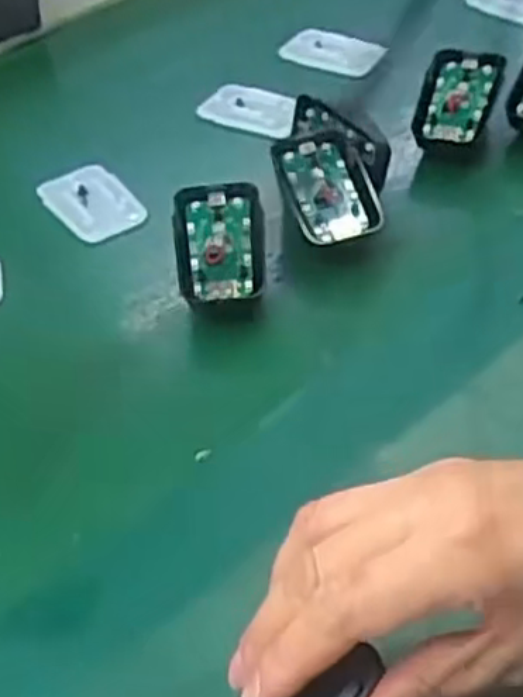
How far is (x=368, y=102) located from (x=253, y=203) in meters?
0.218

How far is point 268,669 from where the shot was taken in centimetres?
25.4

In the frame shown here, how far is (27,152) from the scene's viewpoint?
664 millimetres

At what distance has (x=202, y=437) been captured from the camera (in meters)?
0.404

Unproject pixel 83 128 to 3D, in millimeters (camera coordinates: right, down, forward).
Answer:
(-128, -155, 668)

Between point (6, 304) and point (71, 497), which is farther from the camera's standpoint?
point (6, 304)

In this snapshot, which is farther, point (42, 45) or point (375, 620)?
point (42, 45)

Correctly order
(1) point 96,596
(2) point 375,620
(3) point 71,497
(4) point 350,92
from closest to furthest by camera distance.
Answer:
(2) point 375,620, (1) point 96,596, (3) point 71,497, (4) point 350,92

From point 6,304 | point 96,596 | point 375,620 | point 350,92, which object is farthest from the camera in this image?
point 350,92

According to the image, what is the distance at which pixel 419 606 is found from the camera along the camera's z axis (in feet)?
0.761

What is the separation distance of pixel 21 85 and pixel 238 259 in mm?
286

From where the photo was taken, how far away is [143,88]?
0.667 metres

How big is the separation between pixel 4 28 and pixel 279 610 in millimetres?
538

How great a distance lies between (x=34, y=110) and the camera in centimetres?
65.8

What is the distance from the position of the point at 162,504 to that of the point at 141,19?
1.440ft

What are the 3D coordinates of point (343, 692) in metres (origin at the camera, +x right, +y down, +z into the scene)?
(0.025, 0.103, 0.262)

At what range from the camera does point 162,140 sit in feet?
2.216

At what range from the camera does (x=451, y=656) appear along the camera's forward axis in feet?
0.822

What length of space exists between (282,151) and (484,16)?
274 millimetres

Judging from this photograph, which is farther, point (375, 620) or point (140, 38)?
point (140, 38)

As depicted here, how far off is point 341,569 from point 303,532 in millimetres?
26

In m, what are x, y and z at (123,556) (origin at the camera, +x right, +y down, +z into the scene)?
(-0.055, 0.084, 0.353)

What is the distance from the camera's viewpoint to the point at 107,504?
0.378 metres
